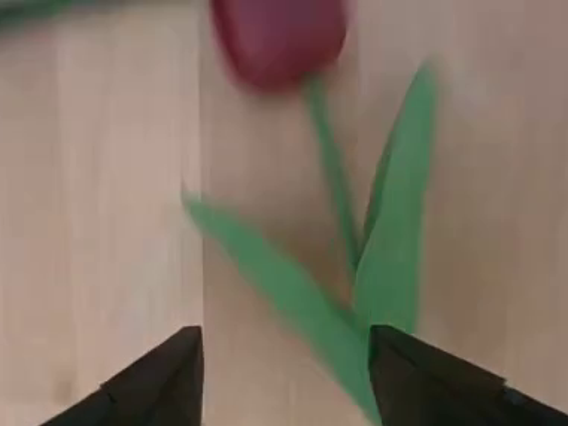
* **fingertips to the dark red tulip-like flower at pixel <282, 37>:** 8.4 centimeters
